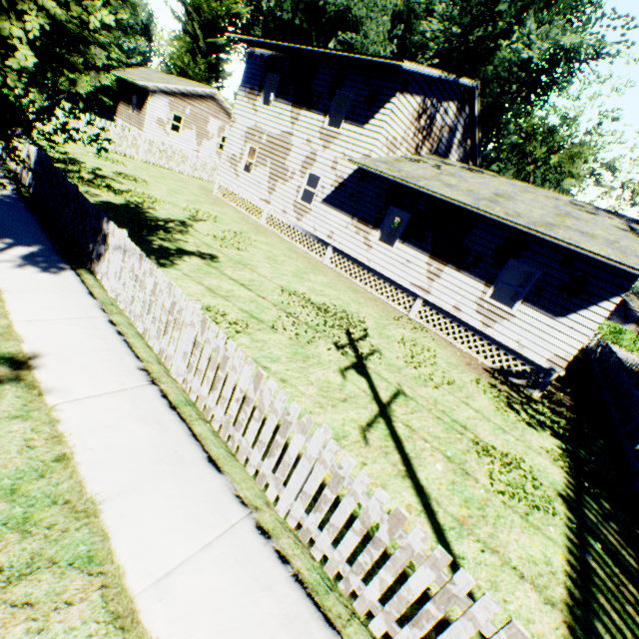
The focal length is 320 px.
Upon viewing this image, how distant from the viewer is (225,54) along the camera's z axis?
3288 cm

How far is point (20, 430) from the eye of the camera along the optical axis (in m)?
3.18

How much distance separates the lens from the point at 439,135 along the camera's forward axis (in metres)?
16.6

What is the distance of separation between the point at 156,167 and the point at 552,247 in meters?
22.4

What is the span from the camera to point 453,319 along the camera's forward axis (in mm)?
12102

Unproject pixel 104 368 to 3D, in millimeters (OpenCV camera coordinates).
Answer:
(-2899, 666, 4305)

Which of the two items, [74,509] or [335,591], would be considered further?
[335,591]

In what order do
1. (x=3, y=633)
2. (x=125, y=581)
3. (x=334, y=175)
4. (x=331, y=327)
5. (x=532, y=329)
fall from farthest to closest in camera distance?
(x=334, y=175) → (x=532, y=329) → (x=331, y=327) → (x=125, y=581) → (x=3, y=633)

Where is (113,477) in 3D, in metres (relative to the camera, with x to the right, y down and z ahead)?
(-2.03, 1.56, 3.15)

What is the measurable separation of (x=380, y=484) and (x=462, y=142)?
67.3ft

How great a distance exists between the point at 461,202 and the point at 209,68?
3552 centimetres

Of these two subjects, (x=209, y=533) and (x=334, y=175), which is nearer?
(x=209, y=533)

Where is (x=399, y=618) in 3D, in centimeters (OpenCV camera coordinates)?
(79, 295, 315)

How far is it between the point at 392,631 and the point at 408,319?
1068 cm

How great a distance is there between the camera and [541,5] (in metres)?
25.9

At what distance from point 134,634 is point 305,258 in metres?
13.8

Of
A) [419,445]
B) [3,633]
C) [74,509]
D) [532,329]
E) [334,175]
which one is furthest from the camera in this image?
[334,175]

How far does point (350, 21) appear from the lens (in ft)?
81.0

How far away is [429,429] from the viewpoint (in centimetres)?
635

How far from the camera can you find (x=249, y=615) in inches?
104

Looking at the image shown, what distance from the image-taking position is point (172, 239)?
1012 cm

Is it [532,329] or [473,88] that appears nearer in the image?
[532,329]

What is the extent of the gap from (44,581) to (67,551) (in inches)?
8.2
